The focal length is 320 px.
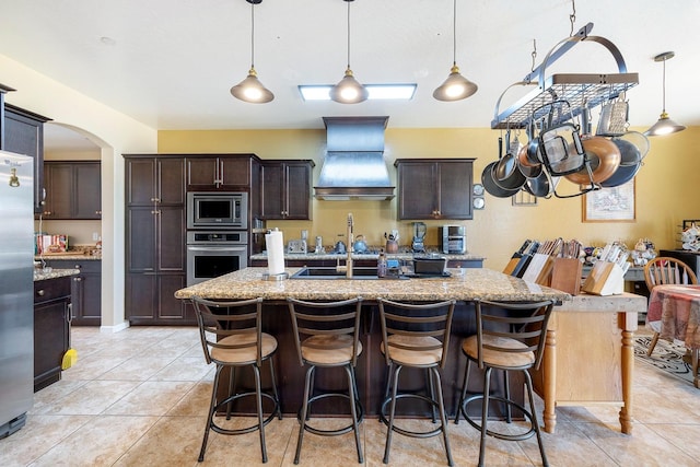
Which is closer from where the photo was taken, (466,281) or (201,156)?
(466,281)

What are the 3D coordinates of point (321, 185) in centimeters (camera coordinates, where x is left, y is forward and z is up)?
(39, 429, 66)

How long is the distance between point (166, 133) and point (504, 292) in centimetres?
517

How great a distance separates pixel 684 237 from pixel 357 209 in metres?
4.53

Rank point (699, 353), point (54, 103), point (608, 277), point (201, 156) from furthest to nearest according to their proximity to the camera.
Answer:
point (201, 156)
point (54, 103)
point (699, 353)
point (608, 277)

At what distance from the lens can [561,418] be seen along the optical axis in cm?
221

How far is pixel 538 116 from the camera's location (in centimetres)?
202

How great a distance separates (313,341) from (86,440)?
160 cm

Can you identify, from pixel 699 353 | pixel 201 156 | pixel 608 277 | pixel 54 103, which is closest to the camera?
pixel 608 277

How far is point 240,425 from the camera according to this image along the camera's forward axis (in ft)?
7.00

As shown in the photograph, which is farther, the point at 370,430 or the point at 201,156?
the point at 201,156

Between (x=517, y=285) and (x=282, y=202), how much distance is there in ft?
10.9

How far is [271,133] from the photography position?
4848 mm

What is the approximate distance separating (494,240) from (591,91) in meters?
3.32

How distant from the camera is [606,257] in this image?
218 centimetres

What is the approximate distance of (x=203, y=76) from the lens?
10.5 feet

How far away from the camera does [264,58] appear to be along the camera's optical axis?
2.87 metres

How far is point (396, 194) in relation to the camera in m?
4.67

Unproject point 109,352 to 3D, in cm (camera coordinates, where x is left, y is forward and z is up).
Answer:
(256, 337, -127)

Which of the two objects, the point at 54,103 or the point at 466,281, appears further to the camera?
the point at 54,103

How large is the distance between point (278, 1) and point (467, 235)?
3.83 m

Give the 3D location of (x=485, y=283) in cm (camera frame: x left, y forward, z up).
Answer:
(-92, 214, -34)

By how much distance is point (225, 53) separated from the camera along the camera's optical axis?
9.13ft
